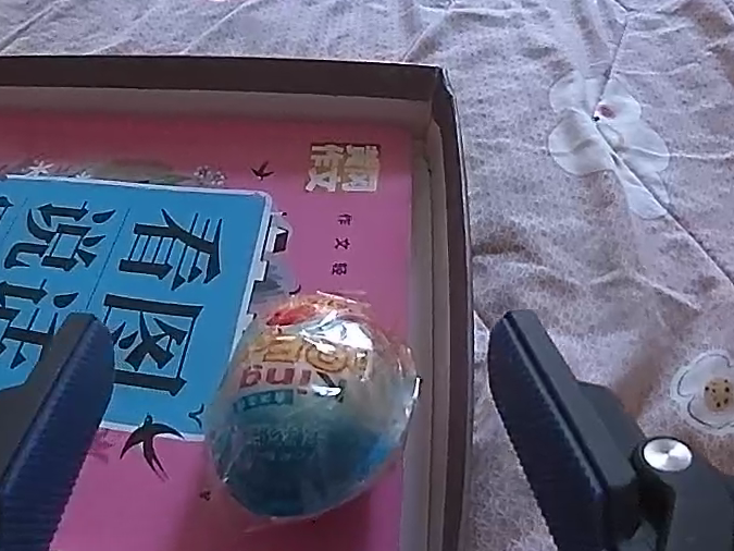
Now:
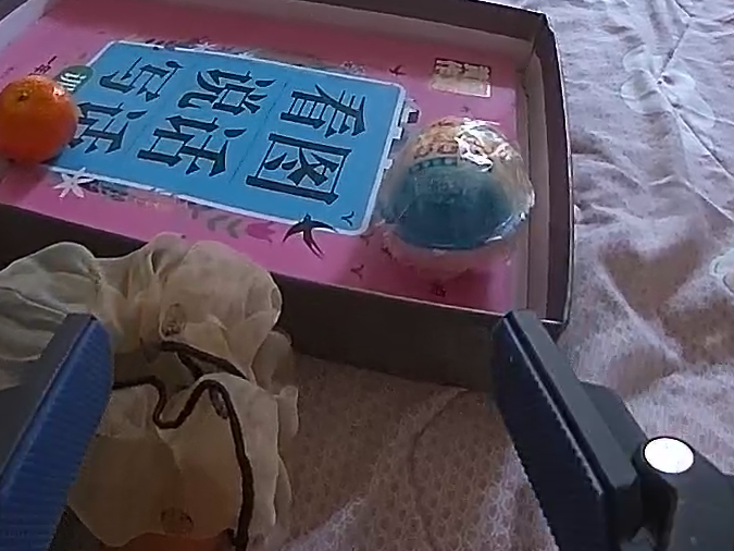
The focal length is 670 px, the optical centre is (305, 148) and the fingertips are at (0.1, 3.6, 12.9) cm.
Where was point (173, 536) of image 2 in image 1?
out of view
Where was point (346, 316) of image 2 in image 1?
out of view
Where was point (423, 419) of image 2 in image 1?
out of view
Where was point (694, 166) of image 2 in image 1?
[646, 238]
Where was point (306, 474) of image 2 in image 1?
out of view
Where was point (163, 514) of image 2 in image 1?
out of view
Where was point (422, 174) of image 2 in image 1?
[249, 417]
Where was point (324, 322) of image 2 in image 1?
out of view
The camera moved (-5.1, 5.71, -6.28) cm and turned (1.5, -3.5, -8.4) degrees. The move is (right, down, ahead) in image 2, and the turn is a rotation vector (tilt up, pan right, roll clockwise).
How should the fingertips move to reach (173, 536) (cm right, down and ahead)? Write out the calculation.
Same point in image 1: out of view, so can't triangulate
Depth ≈ 15.0 cm
Right of the camera ≈ -3.4 cm
Down from the camera ≈ 10.0 cm
From the fingertips = (right, down, depth) - fingertips = (-3.4, 10.0, 15.0) - (0.1, 3.6, 12.9) = (-3.5, 6.4, 2.1) cm
Would the fingertips close on that exact spot? no
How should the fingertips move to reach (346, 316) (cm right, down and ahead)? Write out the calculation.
Same point in image 1: out of view, so can't triangulate
Depth ≈ 19.9 cm
Right of the camera = (x - centre x) * depth / focal length = (346 - 305) * 19.9 / 670 = 1.2 cm
Down from the camera = (y - centre y) * depth / focal length = (316 - 148) * 19.9 / 670 = 5.0 cm
From the fingertips = (right, down, depth) - fingertips = (1.2, 5.0, 19.9) - (0.1, 3.6, 12.9) = (1.1, 1.4, 7.0) cm
Would the fingertips close on that exact spot? no
